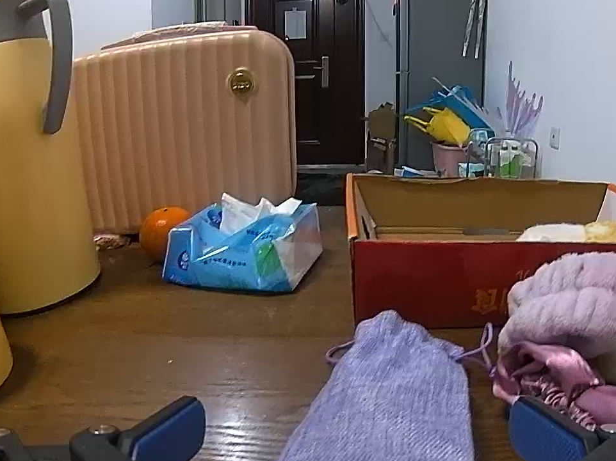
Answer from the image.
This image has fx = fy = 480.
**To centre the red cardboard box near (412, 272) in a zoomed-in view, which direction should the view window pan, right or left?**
Right

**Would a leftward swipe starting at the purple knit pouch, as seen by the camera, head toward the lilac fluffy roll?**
No

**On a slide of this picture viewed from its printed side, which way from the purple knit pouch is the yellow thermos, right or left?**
Left

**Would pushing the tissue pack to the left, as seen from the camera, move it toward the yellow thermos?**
Yes

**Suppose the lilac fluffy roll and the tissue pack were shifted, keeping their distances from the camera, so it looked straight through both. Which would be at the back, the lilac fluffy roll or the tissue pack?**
The tissue pack

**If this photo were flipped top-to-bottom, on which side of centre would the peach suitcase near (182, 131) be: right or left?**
Left

